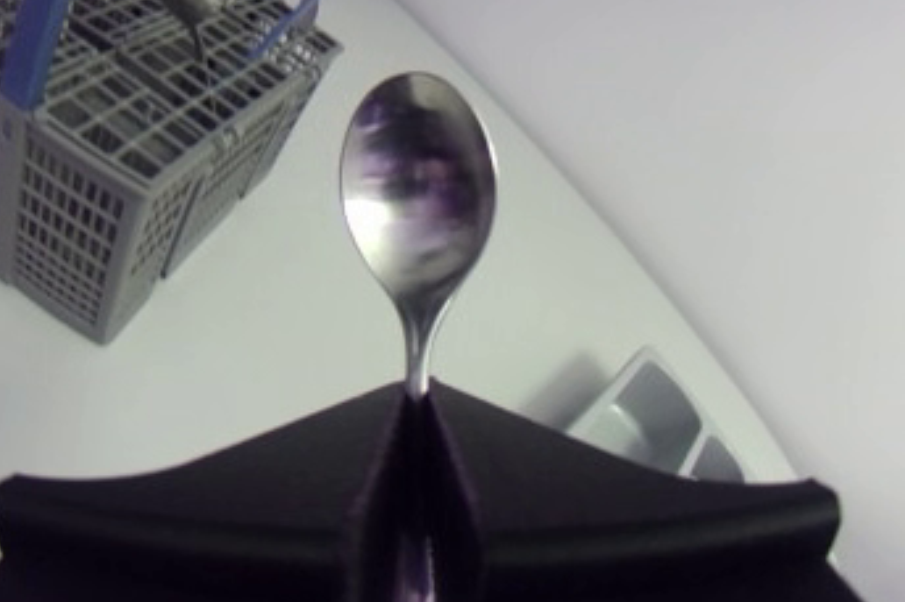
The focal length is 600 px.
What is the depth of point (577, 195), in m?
0.748
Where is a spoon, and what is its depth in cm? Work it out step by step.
Position in the image: (414, 145)
Edge pixels: (362, 253), (494, 206)
Size in pixels = √((494 − 362)² + (253 − 206)²) = 140 px
Real size ≈ 2.4 cm
Depth = focal length × real size ÷ size in pixels = 600 × 2.4 ÷ 140 = 10.3 cm
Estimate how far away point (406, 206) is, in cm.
10.0
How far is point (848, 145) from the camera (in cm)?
54.7
